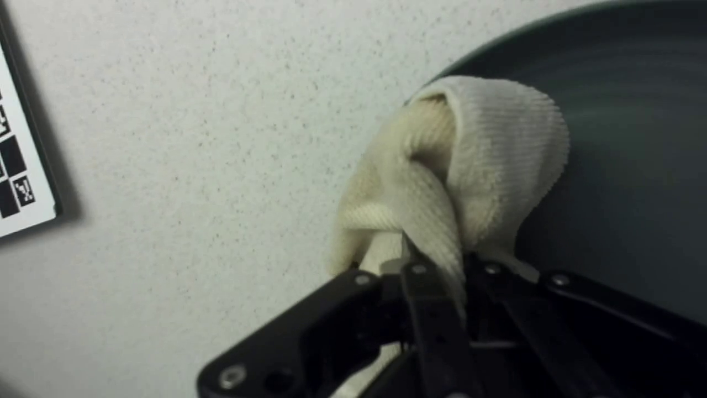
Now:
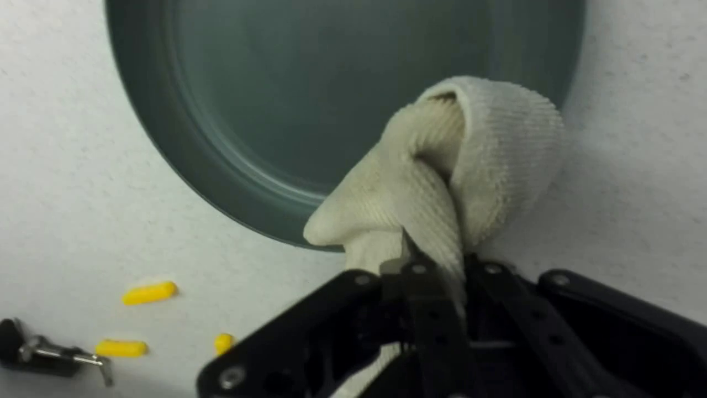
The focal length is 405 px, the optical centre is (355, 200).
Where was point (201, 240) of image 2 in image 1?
out of view
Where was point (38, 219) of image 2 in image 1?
hidden
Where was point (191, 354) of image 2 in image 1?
out of view
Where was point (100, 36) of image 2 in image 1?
[330, 217]
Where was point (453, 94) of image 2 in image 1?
moved
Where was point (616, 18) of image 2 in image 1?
out of view
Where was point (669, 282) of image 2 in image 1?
out of view
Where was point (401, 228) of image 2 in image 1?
moved
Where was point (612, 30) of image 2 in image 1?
out of view
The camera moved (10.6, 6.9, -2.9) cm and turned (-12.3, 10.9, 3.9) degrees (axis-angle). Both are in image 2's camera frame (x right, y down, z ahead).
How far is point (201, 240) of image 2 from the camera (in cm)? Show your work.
Same point in image 1: out of view, so can't triangulate
Estimated depth ≈ 33.3 cm
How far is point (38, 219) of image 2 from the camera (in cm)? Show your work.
Same point in image 1: hidden, so can't triangulate
Estimated depth ≈ 35.9 cm
